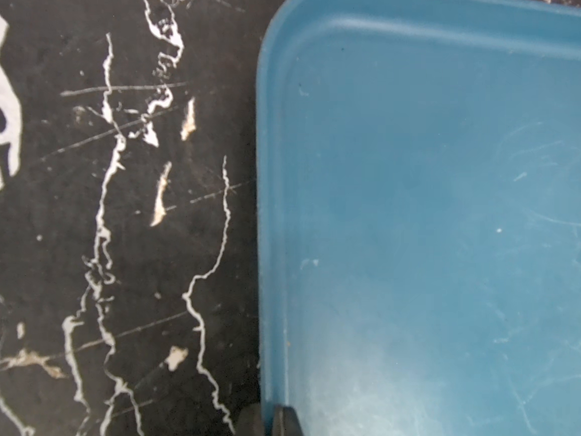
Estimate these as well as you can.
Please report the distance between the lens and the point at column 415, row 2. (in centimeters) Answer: 11.7 cm.
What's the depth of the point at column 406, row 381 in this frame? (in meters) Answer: 0.106 m.
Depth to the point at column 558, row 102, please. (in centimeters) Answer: 13.5 cm.
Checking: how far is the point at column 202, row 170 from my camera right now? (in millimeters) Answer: 104 mm.
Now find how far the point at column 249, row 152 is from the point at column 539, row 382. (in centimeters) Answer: 12.1 cm.
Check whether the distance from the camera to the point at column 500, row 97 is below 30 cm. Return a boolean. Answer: True
